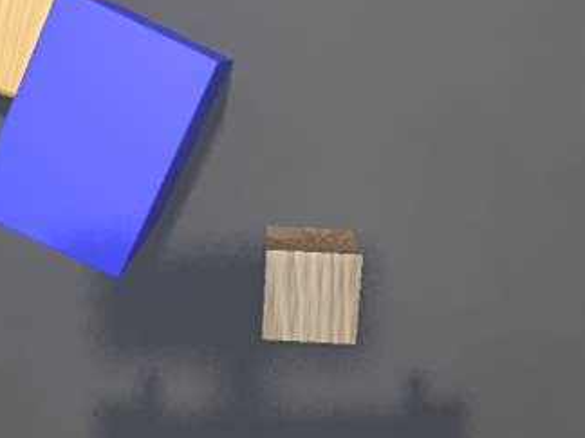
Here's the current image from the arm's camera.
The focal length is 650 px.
### Distance, the block at pixel x=311, y=285 to the spot at pixel x=230, y=267?
Straight line: 33 millimeters.

### As seen in the photo, which lies farther from the camera: the spot at pixel x=31, y=411 or the block at pixel x=311, y=285?
My answer is the spot at pixel x=31, y=411.

### Guess how far the spot at pixel x=459, y=73 is from the lens.
Approximately 180 millimeters.

### How far off is the spot at pixel x=154, y=426 from whoever took this picture?
That's 203 millimeters.

### Does the gap between the lens and the spot at pixel x=17, y=386 exceed 86 millimeters? Answer yes or no.
yes

### Depth of the spot at pixel x=230, y=267 from the viewer?
191 millimeters.

